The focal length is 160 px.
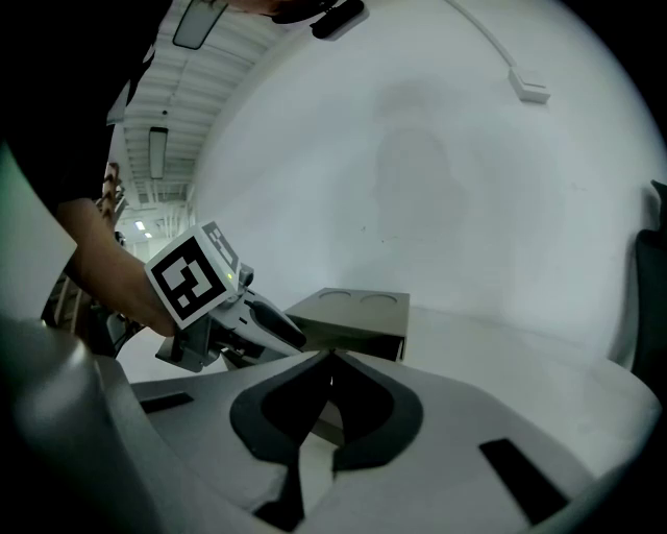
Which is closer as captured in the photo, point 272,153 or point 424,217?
point 424,217

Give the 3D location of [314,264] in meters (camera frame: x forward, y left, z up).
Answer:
(0.547, 0.073, 0.018)

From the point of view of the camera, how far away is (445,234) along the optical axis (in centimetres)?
30.8

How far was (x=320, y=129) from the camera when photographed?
43.0 cm

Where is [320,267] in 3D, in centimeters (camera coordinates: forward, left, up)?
(53.3, 5.0, 0.7)

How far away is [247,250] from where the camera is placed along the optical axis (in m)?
0.83

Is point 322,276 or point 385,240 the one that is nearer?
point 385,240

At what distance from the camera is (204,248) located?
10.1 centimetres

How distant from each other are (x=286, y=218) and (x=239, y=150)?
70.7 cm

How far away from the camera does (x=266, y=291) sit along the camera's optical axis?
77.4 cm

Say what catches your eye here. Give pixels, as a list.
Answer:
- lid (348, 313)

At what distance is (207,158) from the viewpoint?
122.2 centimetres

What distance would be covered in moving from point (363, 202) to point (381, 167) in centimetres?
10.5

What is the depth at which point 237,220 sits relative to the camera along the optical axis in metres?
0.86

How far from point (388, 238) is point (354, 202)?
0.449 feet

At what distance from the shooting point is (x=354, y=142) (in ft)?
1.24

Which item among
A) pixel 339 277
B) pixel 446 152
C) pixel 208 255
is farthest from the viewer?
pixel 339 277

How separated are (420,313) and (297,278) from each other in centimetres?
44.4
